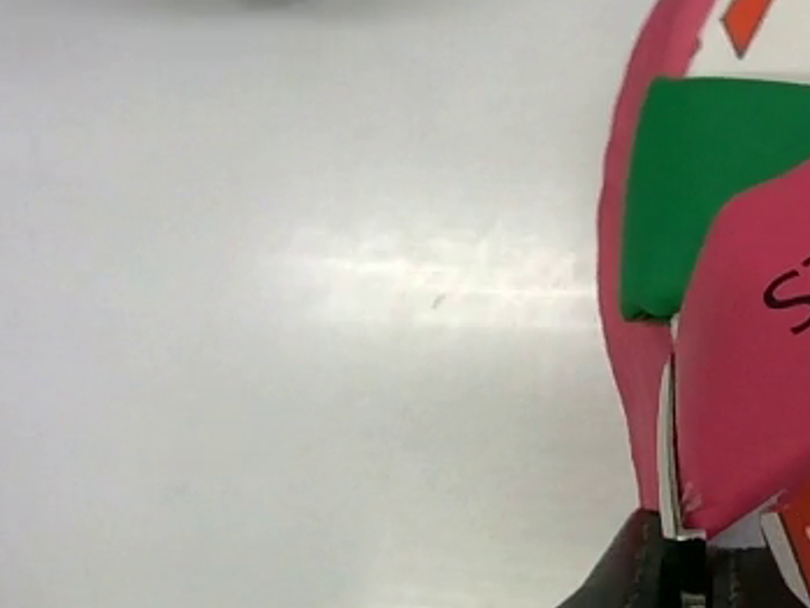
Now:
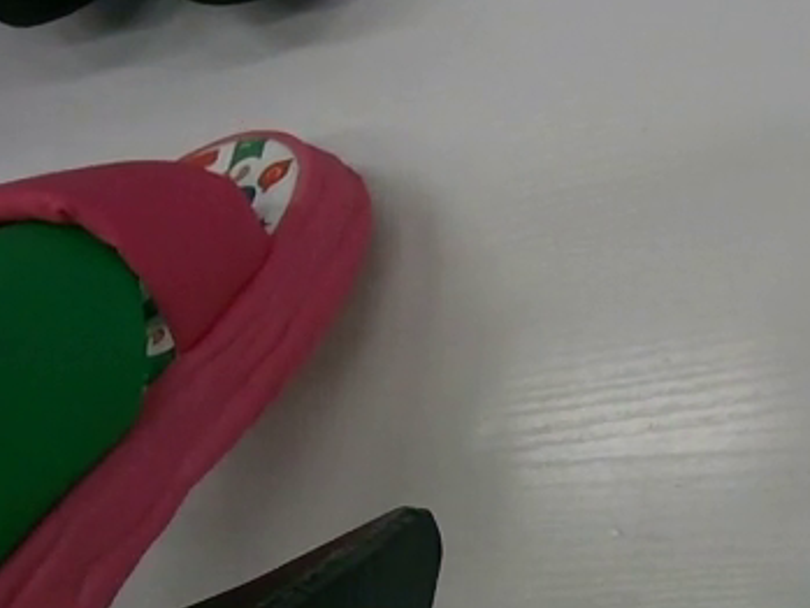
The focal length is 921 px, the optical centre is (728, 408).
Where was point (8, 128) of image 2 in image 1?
out of view
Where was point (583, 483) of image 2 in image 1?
out of view
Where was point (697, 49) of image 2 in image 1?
out of view
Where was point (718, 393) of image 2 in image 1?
out of view
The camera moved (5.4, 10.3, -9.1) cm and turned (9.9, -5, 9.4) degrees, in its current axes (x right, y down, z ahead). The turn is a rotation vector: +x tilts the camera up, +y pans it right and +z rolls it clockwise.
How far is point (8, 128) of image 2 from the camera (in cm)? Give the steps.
In image 1: out of view, so can't triangulate
Depth by eye ~ 38.9 cm
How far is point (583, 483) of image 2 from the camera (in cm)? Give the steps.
In image 1: out of view, so can't triangulate
Depth by eye ~ 31.9 cm
